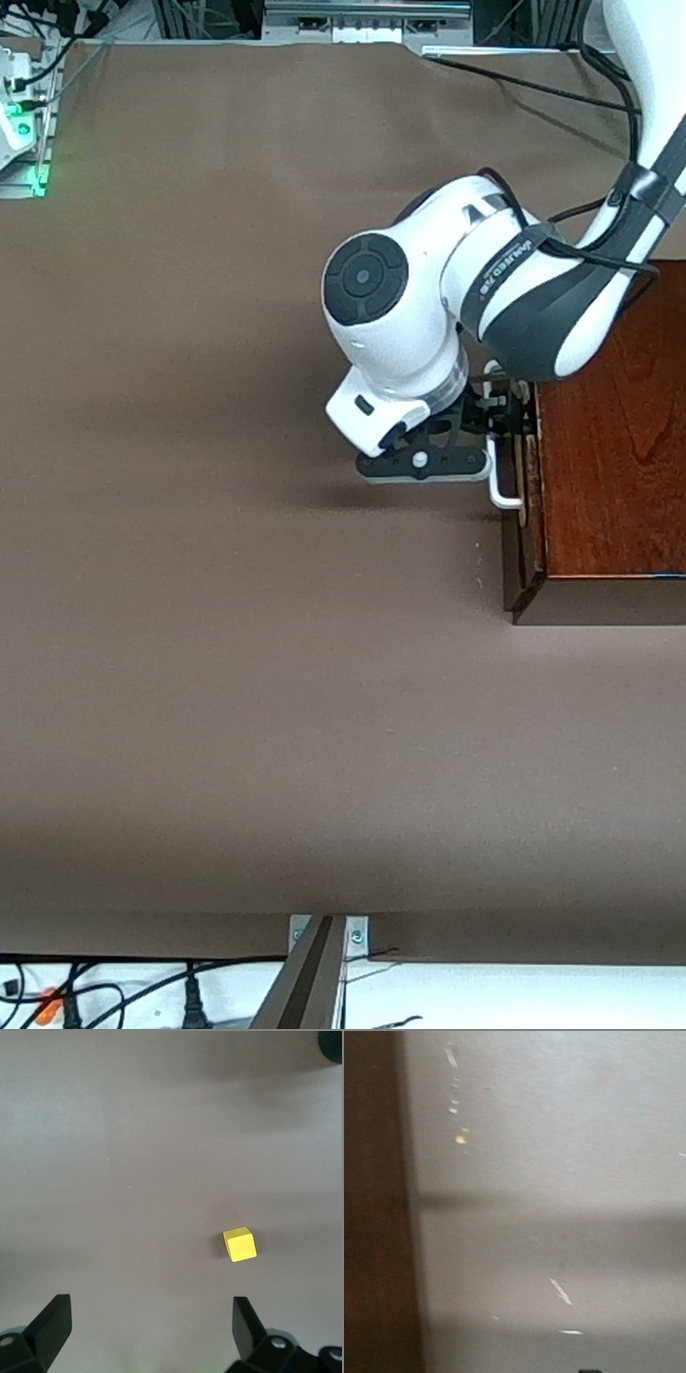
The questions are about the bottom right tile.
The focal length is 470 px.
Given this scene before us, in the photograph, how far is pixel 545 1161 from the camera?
0.825 ft

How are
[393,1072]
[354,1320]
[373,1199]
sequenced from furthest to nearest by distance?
1. [393,1072]
2. [373,1199]
3. [354,1320]

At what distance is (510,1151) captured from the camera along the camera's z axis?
0.835ft

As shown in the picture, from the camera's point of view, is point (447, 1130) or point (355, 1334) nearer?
point (355, 1334)

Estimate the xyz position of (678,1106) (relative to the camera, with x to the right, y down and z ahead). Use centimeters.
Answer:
(7.8, -4.6, 23.4)

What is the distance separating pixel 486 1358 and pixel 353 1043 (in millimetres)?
189

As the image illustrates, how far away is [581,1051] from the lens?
238 millimetres

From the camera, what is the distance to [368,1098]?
22.1 cm

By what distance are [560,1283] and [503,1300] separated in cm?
3.5

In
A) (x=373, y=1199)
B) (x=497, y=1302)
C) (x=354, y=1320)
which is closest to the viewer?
(x=354, y=1320)

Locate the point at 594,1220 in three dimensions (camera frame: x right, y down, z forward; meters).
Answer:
(0.042, 0.010, 0.251)

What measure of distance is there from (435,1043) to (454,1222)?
10.0 centimetres

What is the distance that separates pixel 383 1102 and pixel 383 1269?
86 mm

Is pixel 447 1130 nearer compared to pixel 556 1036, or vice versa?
pixel 556 1036

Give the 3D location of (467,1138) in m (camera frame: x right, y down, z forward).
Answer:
(-0.027, -0.035, 0.258)

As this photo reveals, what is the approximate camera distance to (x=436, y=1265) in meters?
0.275

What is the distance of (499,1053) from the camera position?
247 millimetres

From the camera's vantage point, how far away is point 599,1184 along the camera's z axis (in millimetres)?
248

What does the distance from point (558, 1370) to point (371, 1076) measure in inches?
7.53

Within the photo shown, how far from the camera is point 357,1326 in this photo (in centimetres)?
20.6

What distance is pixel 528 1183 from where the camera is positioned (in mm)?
255

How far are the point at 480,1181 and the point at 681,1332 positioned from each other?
13.3 centimetres
